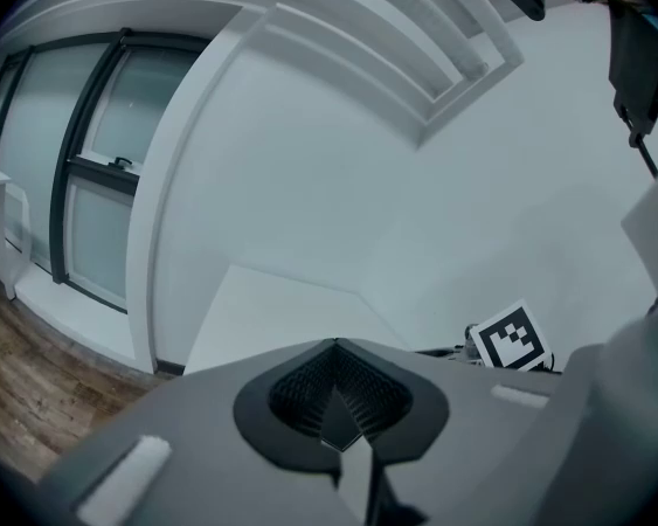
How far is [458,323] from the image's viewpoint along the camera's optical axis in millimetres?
433

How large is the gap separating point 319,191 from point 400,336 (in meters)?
0.64

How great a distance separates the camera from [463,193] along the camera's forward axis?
49.8 centimetres

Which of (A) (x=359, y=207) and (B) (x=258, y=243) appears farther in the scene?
(A) (x=359, y=207)

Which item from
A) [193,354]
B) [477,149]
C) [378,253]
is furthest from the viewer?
[378,253]

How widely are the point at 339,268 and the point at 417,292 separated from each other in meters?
0.36

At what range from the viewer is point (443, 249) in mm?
538

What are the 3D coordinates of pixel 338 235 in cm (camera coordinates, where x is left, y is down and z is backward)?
(-4.0, -11.9, -75.6)

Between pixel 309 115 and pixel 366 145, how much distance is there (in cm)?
27.1

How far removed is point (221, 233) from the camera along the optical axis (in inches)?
23.98

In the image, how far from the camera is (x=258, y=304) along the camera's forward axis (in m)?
0.47

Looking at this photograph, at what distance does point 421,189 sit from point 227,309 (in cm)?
82.6

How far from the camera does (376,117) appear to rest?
63.0cm

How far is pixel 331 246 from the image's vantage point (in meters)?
0.76

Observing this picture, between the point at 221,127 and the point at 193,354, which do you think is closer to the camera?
the point at 193,354

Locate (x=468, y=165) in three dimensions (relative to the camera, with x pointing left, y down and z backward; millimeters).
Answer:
(-511, -360, -488)

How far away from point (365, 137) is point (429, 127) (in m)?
0.38

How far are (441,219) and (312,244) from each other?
1.694ft

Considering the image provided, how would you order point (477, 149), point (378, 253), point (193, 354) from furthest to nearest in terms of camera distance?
point (378, 253)
point (477, 149)
point (193, 354)

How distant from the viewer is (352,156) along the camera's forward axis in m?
0.66

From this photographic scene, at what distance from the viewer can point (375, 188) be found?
0.74 meters

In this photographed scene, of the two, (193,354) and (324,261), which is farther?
(324,261)

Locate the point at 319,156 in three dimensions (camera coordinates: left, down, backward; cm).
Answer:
(4.1, -41.9, -62.5)
